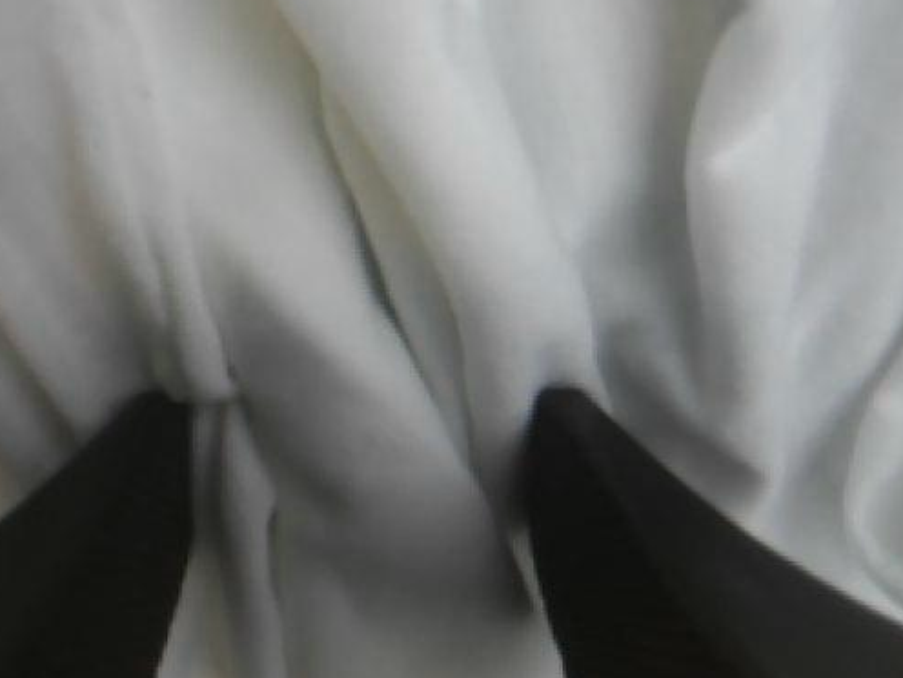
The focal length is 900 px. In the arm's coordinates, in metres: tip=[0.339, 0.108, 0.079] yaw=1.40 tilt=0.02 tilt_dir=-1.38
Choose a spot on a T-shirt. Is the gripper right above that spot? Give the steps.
T-shirt: at (366, 190)
Going straight down, the gripper lands at: (370, 454)
Offset right in the image ≈ 0.000 m
Offset up in the image ≈ 0.039 m
Image right, in the arm's axes = (cos(yaw), sin(yaw)) = (cos(1.40), sin(1.40)) = (0.170, 0.985)
Image up, in the arm's axes = (-sin(yaw), cos(yaw)) = (-0.985, 0.170)
Move = offset right · image right + offset up · image up = 0.000 · (0.170, 0.985) + 0.039 · (-0.985, 0.170) = (-0.038, 0.007) m
Target = tip + move = (0.339, 0.108) + (-0.038, 0.007) = (0.301, 0.115) m
Distance to move = √((-0.038)² + 0.007²) = 0.039 m
Lined up (within 0.02 m)? 0.039 ≥ 0.02, so no
